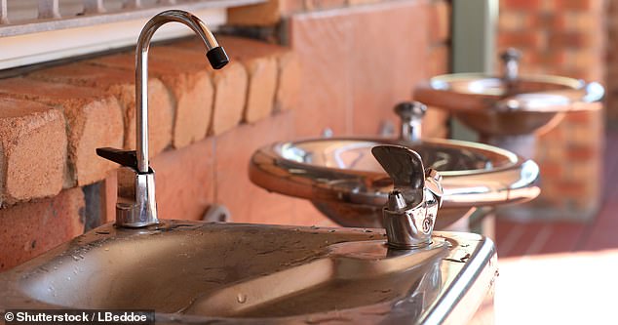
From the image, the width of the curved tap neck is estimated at 0.1 meters.
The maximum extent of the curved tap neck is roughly 0.2 meters.
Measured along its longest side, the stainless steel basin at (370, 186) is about 0.4 meters.
